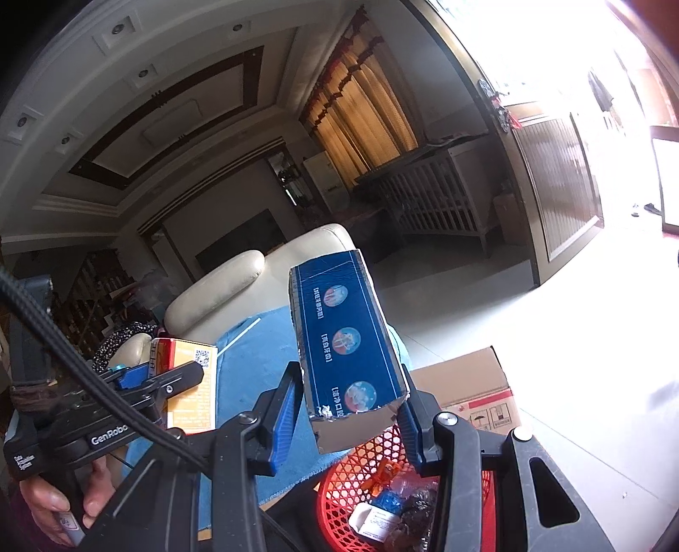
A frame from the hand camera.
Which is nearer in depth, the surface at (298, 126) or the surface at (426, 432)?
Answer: surface at (426, 432)
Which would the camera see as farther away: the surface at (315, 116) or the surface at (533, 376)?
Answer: surface at (315, 116)
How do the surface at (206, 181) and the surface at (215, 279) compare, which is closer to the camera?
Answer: surface at (215, 279)
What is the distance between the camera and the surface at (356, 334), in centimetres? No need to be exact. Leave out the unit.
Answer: 11
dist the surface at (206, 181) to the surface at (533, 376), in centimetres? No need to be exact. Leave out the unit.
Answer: 507
